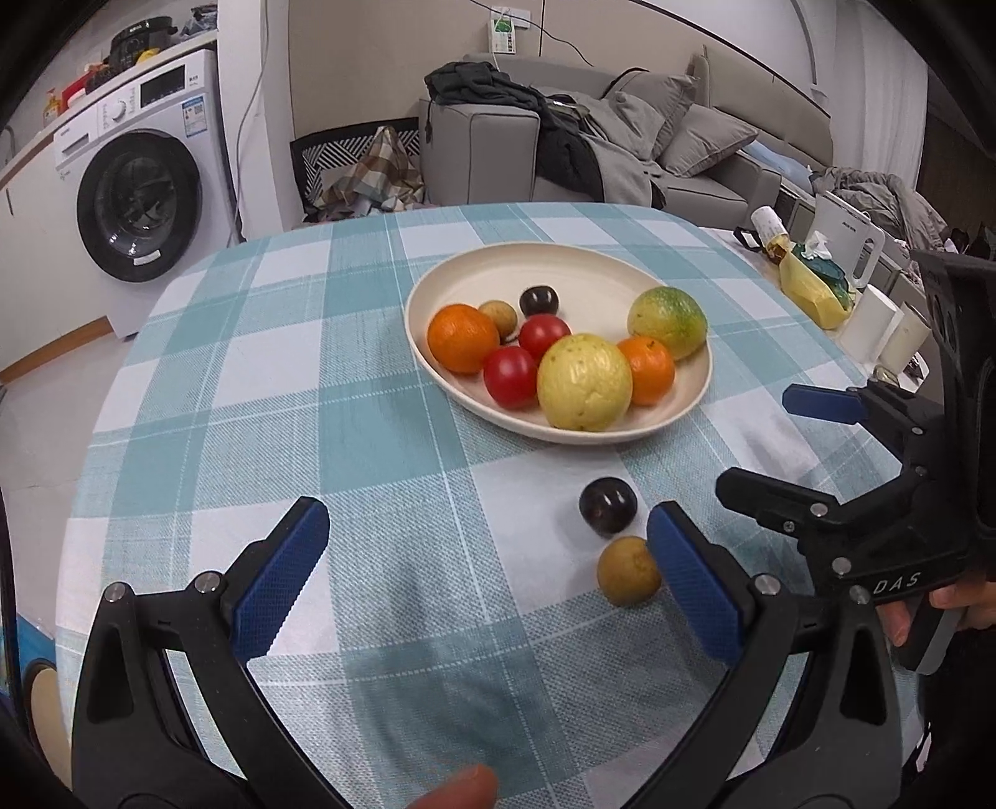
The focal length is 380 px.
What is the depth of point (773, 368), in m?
0.251
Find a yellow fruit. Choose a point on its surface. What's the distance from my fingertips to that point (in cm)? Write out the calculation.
Where the fingertips would meet: pixel (486, 489), depth ~ 13.1 cm
Yellow fruit: pixel (586, 378), depth ~ 16.3 cm
Forward = object depth - fingertip depth = 16.3 - 13.1 = 3.2 cm
Right of the fingertips ~ 4.3 cm
Down from the fingertips ~ -4.0 cm
Distance = sqrt(forward**2 + right**2 + down**2) = sqrt(3.2**2 + 4.3**2 + (-4.0)**2) = 6.7 cm
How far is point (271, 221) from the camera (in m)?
0.932
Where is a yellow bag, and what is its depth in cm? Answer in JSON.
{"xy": [807, 290], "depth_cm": 46.4}
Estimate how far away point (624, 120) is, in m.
1.006
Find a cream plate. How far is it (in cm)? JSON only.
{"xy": [596, 287], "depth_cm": 29.0}
